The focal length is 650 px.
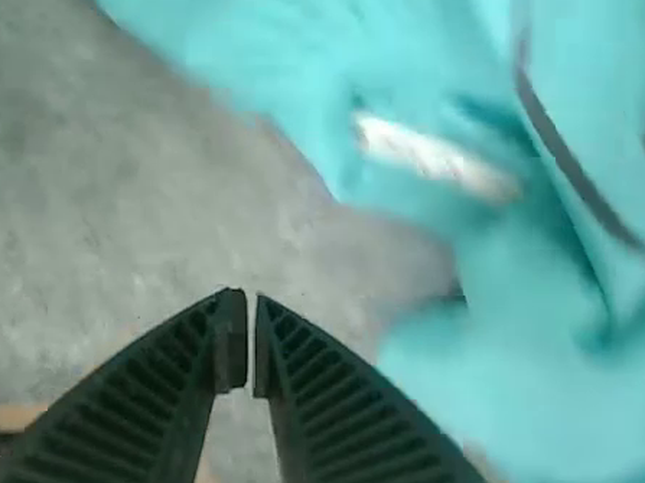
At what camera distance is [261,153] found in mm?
192

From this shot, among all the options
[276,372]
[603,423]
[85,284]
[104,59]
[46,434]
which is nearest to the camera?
[46,434]

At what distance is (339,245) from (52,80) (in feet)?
0.323

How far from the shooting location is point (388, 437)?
0.096m

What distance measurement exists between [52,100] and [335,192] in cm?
8.7

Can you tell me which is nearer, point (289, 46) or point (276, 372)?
point (276, 372)

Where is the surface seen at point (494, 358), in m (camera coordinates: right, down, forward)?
(0.059, 0.040, 0.231)

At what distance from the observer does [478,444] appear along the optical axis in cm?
25.1

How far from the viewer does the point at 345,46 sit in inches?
6.98

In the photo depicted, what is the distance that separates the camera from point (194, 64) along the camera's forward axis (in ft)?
0.586

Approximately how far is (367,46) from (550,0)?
49 mm

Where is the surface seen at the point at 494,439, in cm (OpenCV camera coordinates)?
(6.3, 7.3, 24.9)

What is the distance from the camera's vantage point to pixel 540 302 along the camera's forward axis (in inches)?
8.66

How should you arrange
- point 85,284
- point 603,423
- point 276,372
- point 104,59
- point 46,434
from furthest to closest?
point 603,423
point 85,284
point 104,59
point 276,372
point 46,434

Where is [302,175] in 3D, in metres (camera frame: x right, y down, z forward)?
(-0.006, -0.020, 0.196)

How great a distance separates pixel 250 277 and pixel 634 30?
0.439ft

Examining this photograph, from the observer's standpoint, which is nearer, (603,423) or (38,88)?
(38,88)

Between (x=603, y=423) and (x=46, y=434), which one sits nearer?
(x=46, y=434)

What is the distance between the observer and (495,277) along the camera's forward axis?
0.707 ft

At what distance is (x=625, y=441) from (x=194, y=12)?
0.702ft

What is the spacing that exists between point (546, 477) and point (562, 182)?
12.4 centimetres

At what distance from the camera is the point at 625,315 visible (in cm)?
22.3

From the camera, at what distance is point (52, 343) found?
0.222 metres
